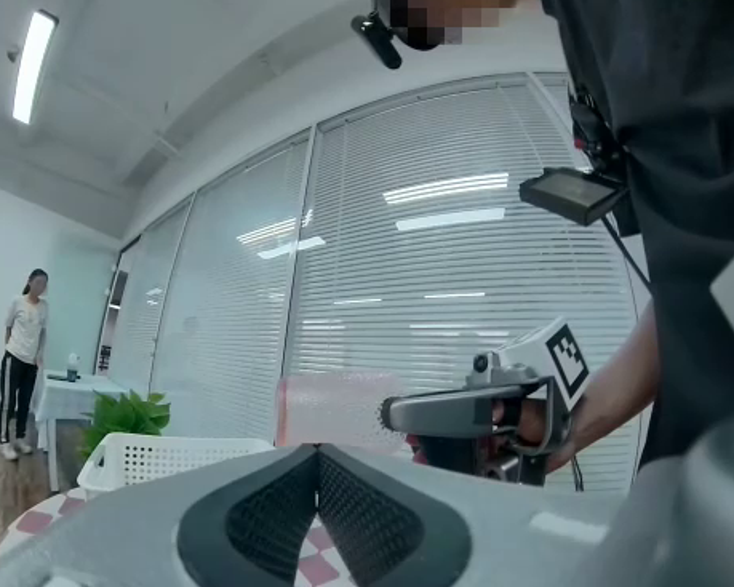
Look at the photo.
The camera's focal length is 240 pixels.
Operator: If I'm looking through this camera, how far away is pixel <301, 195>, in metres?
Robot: 1.045 metres.
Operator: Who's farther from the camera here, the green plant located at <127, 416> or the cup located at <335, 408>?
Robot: The green plant.
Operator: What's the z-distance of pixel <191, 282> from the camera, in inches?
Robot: 47.7 inches.
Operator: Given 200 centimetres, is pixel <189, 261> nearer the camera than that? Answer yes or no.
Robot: Yes.
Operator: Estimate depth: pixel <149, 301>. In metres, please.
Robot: 1.388 metres.
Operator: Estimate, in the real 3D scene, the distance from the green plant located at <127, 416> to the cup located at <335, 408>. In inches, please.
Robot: 21.6 inches.
